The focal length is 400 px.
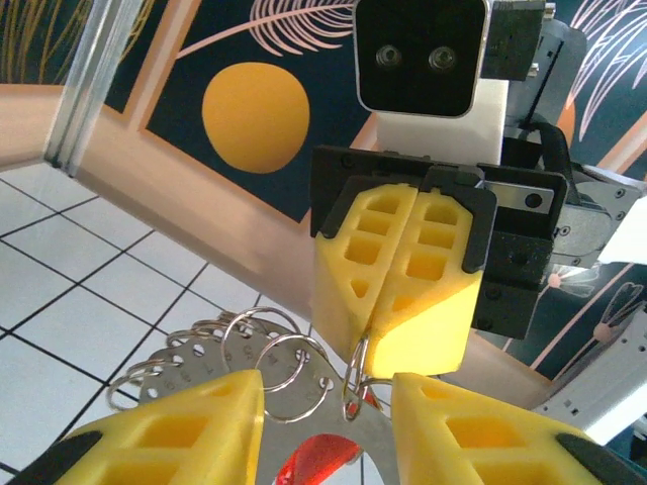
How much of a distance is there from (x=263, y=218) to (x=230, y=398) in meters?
0.652

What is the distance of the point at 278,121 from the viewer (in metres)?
0.656

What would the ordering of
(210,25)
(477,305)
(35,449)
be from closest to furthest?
(477,305)
(35,449)
(210,25)

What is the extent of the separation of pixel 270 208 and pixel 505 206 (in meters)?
0.577

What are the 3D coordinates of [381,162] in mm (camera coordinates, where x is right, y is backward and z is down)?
(24, -163, -34)

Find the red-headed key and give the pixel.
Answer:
(317, 460)

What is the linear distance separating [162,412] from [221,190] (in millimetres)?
662

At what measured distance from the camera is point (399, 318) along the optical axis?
10.2 cm

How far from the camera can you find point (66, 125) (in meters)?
0.654

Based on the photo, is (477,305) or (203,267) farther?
(203,267)

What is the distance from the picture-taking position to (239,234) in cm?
73.2

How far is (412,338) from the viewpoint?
0.345 ft

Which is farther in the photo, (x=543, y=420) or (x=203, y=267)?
(x=203, y=267)

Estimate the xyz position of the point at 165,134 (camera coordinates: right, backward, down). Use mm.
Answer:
(-265, -676, -187)

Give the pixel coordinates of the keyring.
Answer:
(358, 365)

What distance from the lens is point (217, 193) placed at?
27.85 inches

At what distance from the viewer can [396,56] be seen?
5.38 inches

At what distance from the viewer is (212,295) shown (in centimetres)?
59.2

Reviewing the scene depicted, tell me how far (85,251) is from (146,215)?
199 mm
